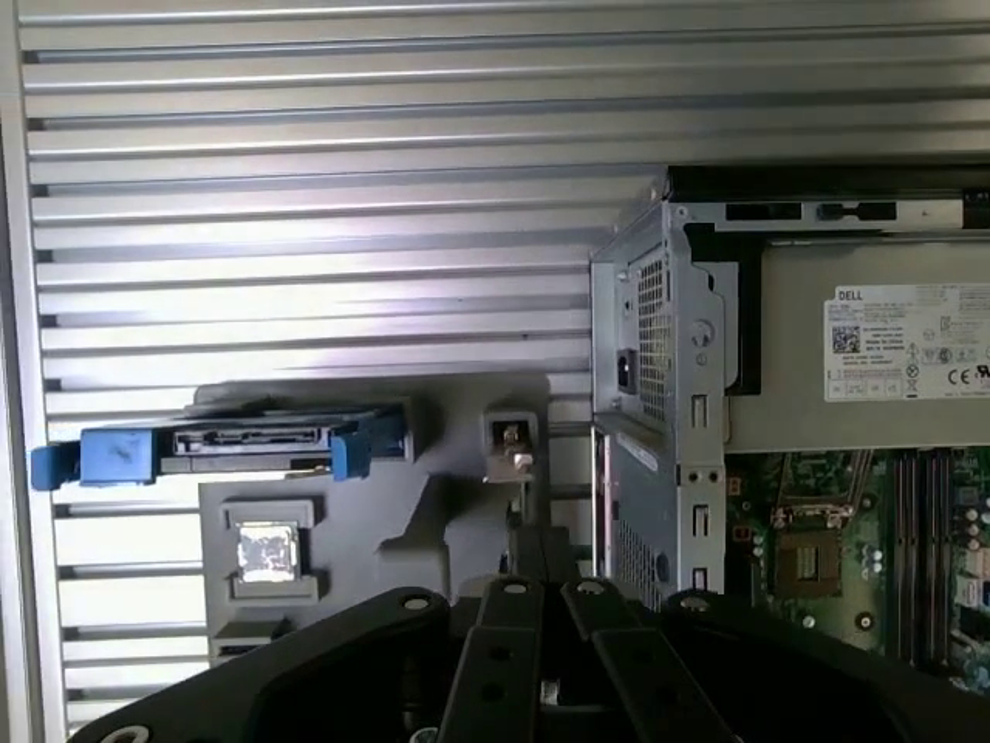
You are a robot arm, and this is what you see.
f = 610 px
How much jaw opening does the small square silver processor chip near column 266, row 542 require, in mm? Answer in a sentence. For the small square silver processor chip near column 266, row 542, the width is 37 mm.
